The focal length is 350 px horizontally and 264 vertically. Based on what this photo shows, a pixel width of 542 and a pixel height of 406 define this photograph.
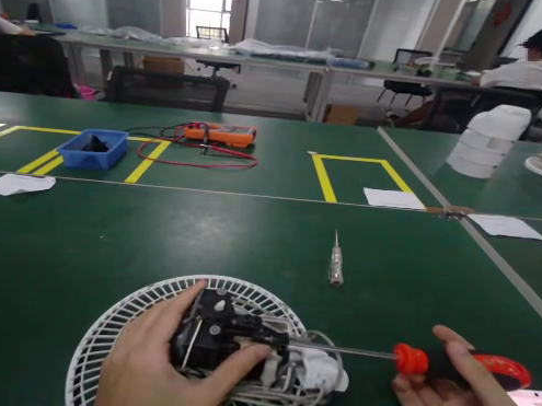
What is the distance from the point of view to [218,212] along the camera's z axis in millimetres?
595

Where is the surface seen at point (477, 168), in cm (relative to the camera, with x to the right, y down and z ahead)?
(49.9, -11.3, 85.0)

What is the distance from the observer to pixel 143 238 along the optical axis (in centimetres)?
51.0

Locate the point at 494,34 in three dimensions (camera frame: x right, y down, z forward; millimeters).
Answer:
(3642, -3671, 5417)

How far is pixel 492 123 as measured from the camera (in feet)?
2.606

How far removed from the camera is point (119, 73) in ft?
3.733

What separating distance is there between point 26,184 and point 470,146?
94.8 cm

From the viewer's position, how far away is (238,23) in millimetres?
5651

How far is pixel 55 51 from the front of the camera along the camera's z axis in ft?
6.109

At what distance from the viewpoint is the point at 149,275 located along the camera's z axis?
18.31 inches

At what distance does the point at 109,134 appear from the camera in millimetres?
736

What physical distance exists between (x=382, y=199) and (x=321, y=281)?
0.293 m

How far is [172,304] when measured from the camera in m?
0.278

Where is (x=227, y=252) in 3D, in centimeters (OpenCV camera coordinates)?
(-6.3, 9.2, 50.6)
